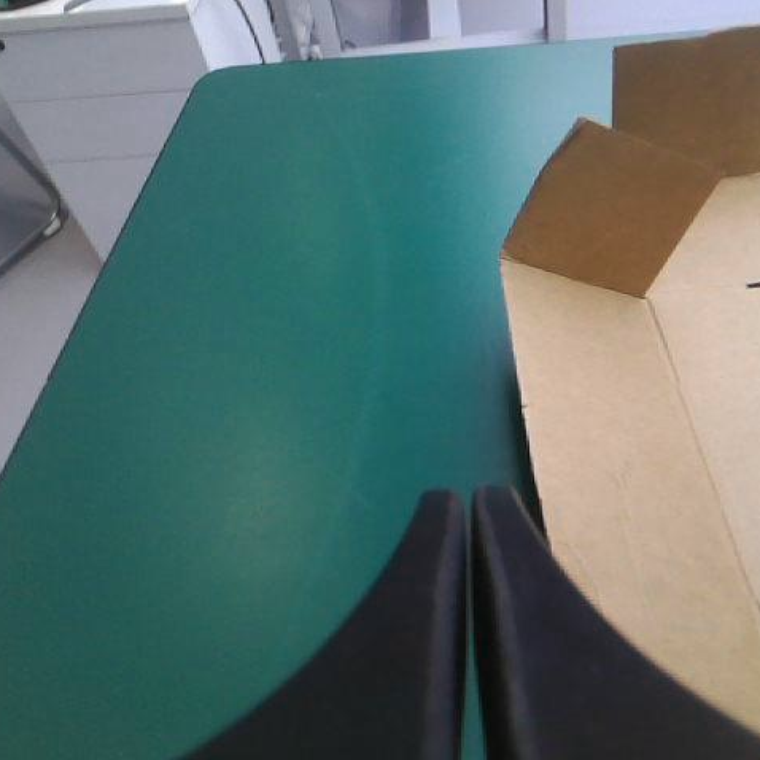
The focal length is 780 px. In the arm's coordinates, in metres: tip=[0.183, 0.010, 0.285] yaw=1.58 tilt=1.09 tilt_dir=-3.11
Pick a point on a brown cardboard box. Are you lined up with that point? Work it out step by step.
Brown cardboard box: at (743, 342)
Going straight down, the gripper lands: below the image
Error right in the image ≈ 0.136 m
Error up in the image ≈ 0.213 m
Image right, in the arm's axes = (cos(yaw), sin(yaw)) = (cos(1.58), sin(1.58)) = (-0.009, 1.000)
Image up, in the arm's axes = (-sin(yaw), cos(yaw)) = (-1.000, -0.009)
Move = error right × image right + error up × image up = 0.136 × (-0.009, 1.000) + 0.213 × (-1.000, -0.009) = (-0.214, 0.134) m
New position = tip + move = (0.183, 0.010) + (-0.214, 0.134) = (-0.031, 0.144) m
Distance to move = √((-0.214)² + 0.134²) = 0.252 m
Lined up (within 0.02 m)? 0.252 ≥ 0.02, so no
